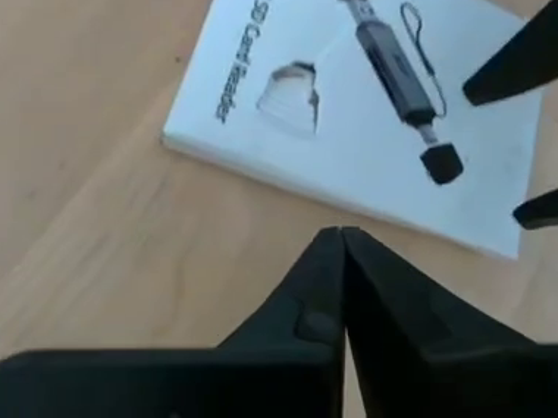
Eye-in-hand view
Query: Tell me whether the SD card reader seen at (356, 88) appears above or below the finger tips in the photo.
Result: above
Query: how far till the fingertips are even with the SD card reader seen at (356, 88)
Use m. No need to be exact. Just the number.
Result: 0.04
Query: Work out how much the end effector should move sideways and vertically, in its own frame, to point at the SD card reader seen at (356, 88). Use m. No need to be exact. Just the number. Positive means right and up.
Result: (0.01, 0.03)
